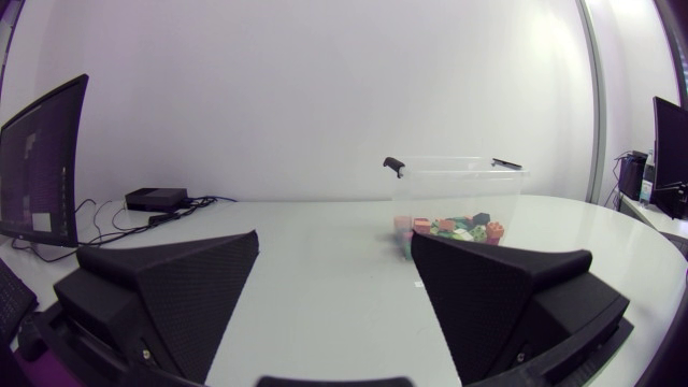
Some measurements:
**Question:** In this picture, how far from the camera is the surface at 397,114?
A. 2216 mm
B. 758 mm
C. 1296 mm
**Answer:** B

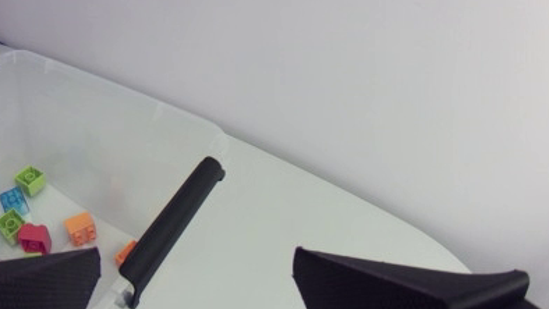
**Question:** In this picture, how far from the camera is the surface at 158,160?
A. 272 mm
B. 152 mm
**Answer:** A

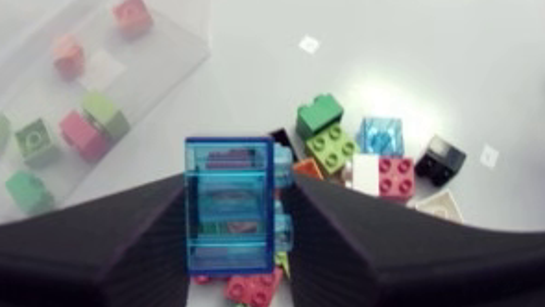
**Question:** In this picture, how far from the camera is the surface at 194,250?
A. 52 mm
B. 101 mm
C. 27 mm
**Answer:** B

